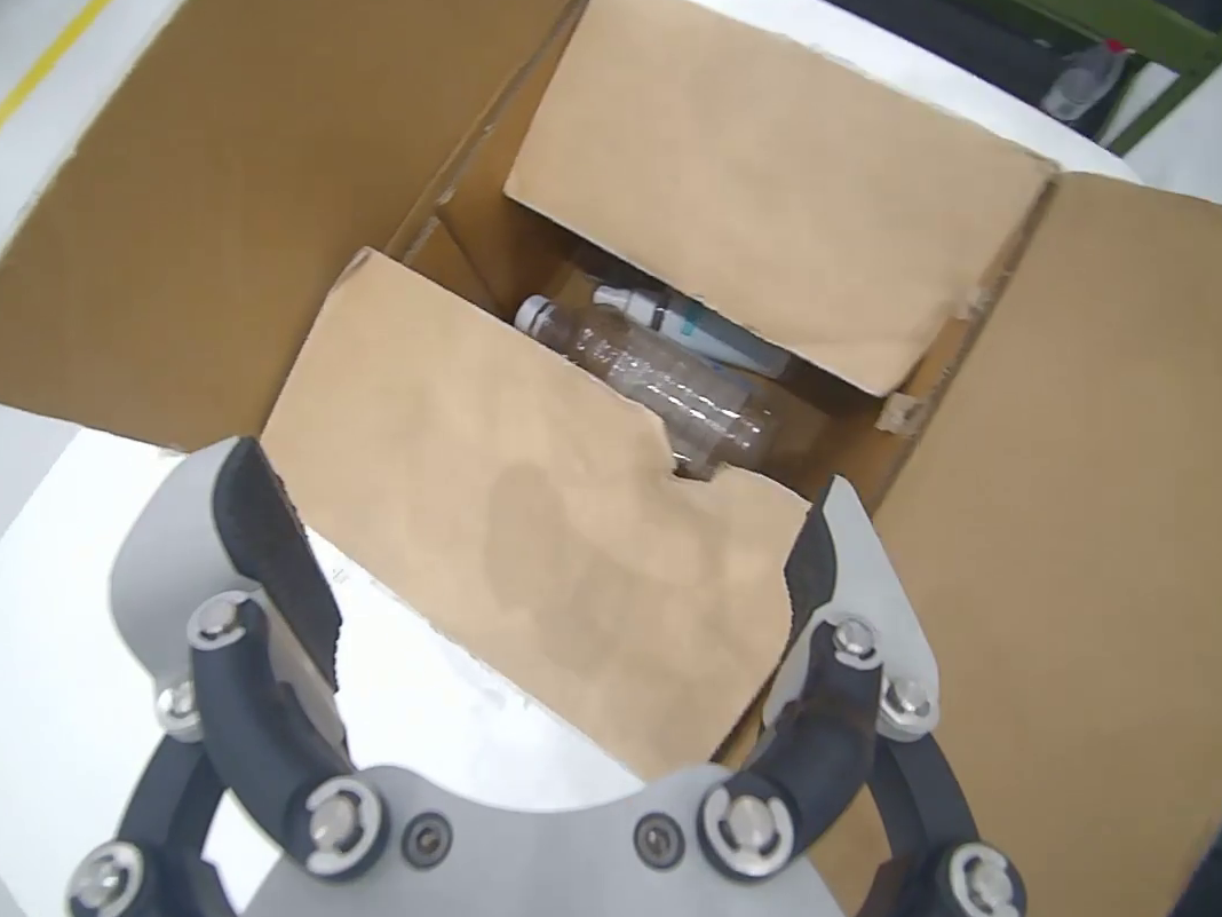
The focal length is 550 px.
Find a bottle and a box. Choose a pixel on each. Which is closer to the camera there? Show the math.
Bottle: pixel (711, 410), depth ~ 33.1 cm
Box: pixel (1052, 376), depth ~ 19.2 cm
Compare the depths: 19.2 < 33.1
Closer to the camera: box
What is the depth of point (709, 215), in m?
0.268
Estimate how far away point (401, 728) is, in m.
0.379
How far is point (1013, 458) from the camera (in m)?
0.189
